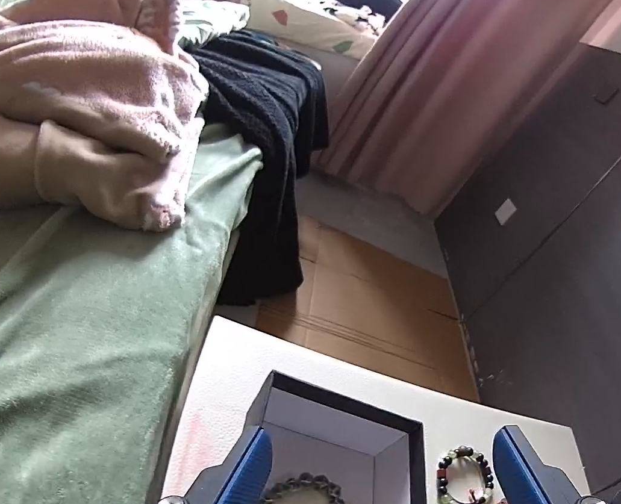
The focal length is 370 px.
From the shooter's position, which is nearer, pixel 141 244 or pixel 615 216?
pixel 141 244

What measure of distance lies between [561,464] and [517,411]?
1.958 feet

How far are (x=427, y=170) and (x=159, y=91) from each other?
1340mm

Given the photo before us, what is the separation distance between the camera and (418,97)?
1.34 meters

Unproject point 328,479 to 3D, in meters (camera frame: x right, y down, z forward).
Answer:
(0.007, 0.145, 0.207)

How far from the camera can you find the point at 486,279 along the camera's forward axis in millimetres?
1170

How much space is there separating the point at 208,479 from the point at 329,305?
940 millimetres

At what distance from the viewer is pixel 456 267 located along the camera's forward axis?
4.530 ft

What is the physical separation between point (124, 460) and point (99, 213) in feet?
0.68

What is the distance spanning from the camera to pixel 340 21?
51.31 inches

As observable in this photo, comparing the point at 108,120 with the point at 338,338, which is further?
the point at 338,338

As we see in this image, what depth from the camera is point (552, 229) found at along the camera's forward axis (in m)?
0.95

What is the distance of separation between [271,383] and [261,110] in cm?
48.6

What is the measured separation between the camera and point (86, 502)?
0.14m

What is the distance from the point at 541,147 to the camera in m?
1.14

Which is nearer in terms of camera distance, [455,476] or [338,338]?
[455,476]

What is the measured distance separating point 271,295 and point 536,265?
767 mm

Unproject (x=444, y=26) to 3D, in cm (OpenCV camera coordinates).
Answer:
(43.2, -86.9, 113.1)

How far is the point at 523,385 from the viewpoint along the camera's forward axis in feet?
2.65

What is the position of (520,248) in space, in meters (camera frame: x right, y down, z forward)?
(0.664, -0.036, 1.059)

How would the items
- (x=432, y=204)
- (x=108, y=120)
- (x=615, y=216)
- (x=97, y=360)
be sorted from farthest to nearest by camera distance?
1. (x=432, y=204)
2. (x=615, y=216)
3. (x=108, y=120)
4. (x=97, y=360)

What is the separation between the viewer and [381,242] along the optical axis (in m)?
1.38

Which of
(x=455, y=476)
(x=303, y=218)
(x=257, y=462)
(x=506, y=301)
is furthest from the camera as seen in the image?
(x=303, y=218)
